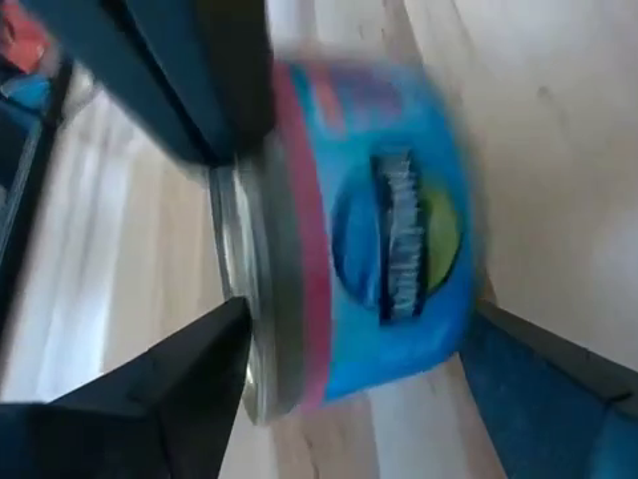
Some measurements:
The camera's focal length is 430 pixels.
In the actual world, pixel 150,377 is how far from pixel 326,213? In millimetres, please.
41 mm

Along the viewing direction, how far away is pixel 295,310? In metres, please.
0.084 m

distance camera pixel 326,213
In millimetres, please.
82 mm

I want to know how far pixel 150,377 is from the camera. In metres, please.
0.064 m

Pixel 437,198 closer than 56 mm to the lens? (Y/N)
N

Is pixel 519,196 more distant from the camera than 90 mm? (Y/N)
Y

